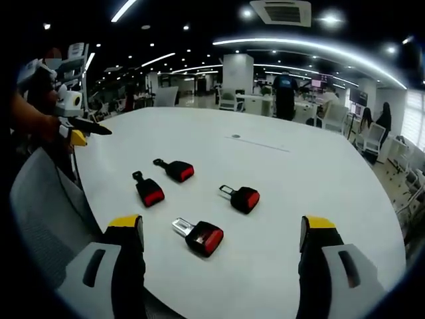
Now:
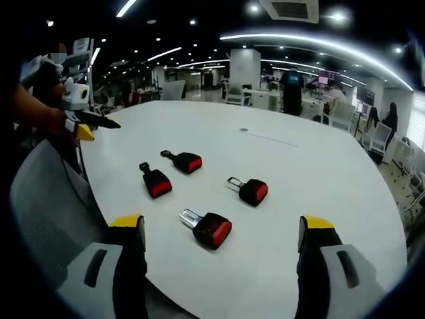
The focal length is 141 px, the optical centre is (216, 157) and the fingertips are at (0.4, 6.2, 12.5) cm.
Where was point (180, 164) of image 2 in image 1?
[173, 172]
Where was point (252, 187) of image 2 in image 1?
[244, 195]
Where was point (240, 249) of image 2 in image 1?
[232, 256]
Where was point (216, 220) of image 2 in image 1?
[208, 228]
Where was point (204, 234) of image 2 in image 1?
[196, 242]
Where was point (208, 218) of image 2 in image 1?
[200, 227]
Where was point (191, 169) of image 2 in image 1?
[183, 178]
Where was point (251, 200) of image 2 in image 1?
[243, 208]
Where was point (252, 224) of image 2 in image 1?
[245, 232]
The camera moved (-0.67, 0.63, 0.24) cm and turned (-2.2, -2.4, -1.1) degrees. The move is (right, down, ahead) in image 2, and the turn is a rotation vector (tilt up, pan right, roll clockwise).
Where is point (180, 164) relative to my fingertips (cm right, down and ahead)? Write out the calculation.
Same point in image 1: (173, 172)
Lens distortion: small
Without the rotation = (173, 172) rotated by (2.2, 2.4, 1.1) degrees = (179, 166)
Disparity in y = 166 - 164 = 2 px, too small to triangulate
Estimated depth ≈ 35.4 cm
Right of the camera ≈ -9.3 cm
Down from the camera ≈ 1.7 cm
Offset = (right, down, depth) - fingertips = (-9.3, 1.7, 35.4) - (0.4, 6.2, 12.5) = (-9.7, -4.5, 22.9) cm
Between the fingers? no
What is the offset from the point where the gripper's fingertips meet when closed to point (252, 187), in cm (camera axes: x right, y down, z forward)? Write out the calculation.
Same point in image 1: (244, 195)
Lens distortion: small
Without the rotation = (244, 195) rotated by (2.2, 2.4, 1.1) degrees = (249, 190)
Disparity in x = 249 - 252 = -3 px, too small to triangulate
Estimated depth ≈ 26.9 cm
Right of the camera ≈ 7.1 cm
Down from the camera ≈ 5.9 cm
Offset = (right, down, depth) - fingertips = (7.1, 5.9, 26.9) - (0.4, 6.2, 12.5) = (6.7, -0.3, 14.4) cm
Between the fingers? no
